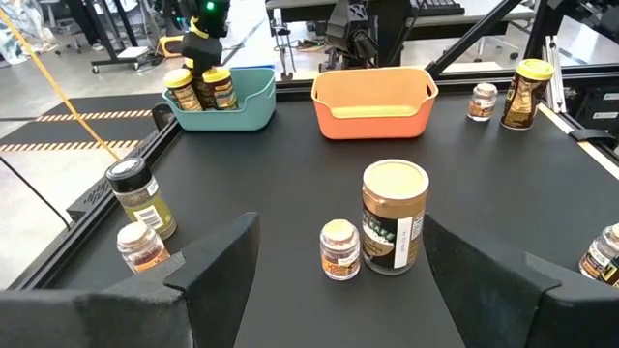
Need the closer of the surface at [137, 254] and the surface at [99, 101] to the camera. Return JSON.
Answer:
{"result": "surface at [137, 254]"}
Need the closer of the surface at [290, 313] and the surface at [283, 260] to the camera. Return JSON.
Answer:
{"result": "surface at [290, 313]"}
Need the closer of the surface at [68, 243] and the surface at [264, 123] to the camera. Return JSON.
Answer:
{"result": "surface at [68, 243]"}
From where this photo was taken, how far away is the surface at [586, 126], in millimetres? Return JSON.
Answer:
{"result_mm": 692}
